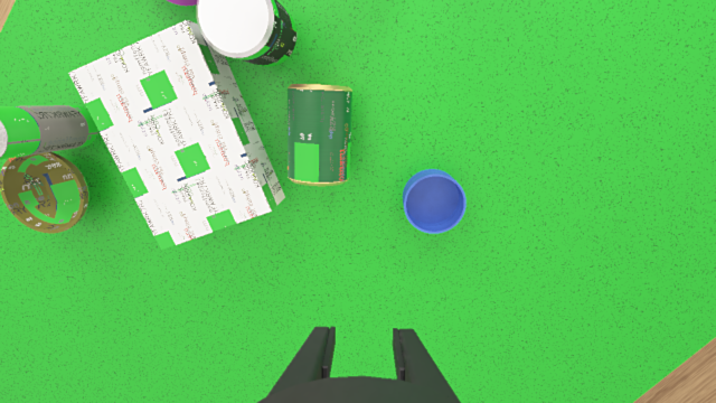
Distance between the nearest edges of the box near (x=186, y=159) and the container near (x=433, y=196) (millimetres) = 156
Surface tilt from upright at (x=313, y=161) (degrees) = 89
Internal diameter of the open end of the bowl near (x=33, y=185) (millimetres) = 100
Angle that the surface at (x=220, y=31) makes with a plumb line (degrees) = 90
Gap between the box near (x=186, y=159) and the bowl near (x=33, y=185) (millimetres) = 76
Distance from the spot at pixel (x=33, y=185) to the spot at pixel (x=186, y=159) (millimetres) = 253
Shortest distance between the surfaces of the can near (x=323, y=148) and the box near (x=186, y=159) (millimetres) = 27
